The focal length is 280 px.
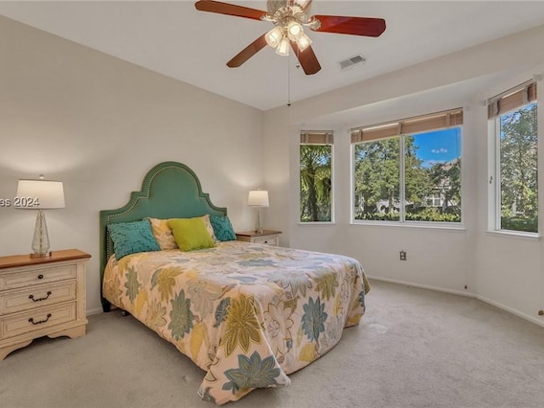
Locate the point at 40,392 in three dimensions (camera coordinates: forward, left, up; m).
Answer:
(1.71, 1.41, -1.15)

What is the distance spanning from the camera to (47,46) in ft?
8.80

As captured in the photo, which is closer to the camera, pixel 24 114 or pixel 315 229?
pixel 24 114

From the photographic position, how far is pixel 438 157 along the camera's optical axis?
3895 millimetres

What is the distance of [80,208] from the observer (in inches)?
114

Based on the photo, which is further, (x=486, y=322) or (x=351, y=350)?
(x=486, y=322)

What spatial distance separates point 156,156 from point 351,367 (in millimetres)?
3047

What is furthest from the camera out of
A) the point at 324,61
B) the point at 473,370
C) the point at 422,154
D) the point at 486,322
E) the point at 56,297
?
the point at 422,154

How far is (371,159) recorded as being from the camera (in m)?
4.45

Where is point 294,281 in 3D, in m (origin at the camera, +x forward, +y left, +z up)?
(2.00, -0.16, -0.55)

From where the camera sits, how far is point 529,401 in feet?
5.38

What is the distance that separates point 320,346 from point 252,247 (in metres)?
1.38

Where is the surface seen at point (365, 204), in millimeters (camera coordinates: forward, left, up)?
(4505, -1487, -8)

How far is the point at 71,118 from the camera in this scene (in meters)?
2.82

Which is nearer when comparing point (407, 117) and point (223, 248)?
point (223, 248)

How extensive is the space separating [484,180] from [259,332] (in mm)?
3327

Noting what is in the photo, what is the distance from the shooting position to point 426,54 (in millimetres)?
3102

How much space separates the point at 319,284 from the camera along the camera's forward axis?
2.15 meters

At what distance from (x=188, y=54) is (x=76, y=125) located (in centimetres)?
138

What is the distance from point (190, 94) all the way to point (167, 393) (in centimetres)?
344

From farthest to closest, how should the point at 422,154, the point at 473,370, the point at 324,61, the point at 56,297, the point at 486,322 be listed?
the point at 422,154 > the point at 324,61 > the point at 486,322 > the point at 56,297 > the point at 473,370

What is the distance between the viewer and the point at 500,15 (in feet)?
8.09

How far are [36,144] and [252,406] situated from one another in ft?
9.45
